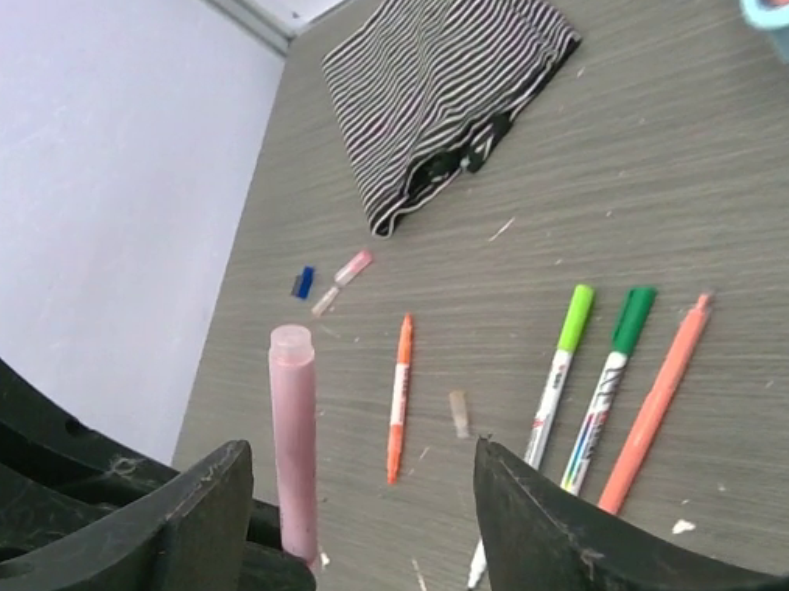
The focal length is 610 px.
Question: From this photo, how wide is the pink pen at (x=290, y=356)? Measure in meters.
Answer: The real-world width of the pink pen at (x=290, y=356) is close to 0.010 meters.

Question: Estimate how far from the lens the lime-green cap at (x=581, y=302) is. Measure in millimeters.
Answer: Seen from the camera, the lime-green cap at (x=581, y=302) lies at a depth of 370 millimeters.

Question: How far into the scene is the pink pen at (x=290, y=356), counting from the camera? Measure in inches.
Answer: The range from the camera to the pink pen at (x=290, y=356) is 5.8 inches.

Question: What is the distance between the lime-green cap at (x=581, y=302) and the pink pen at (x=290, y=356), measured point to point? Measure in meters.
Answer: The real-world distance between the lime-green cap at (x=581, y=302) and the pink pen at (x=290, y=356) is approximately 0.271 meters.

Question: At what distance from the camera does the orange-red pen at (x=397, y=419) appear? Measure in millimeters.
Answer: The z-distance from the camera to the orange-red pen at (x=397, y=419) is 466 millimeters.

